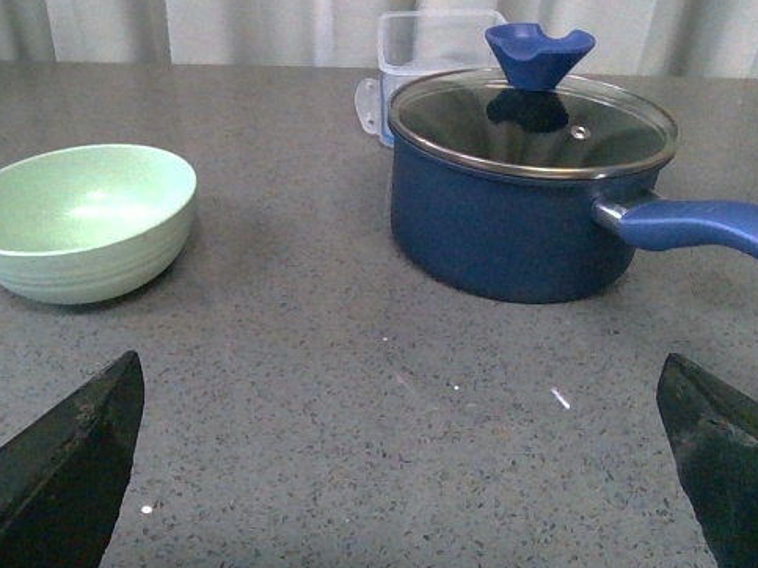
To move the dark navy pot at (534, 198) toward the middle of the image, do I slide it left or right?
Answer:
left
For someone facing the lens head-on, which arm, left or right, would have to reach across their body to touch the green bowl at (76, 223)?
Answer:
left
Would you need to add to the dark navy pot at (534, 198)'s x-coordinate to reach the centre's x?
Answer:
no
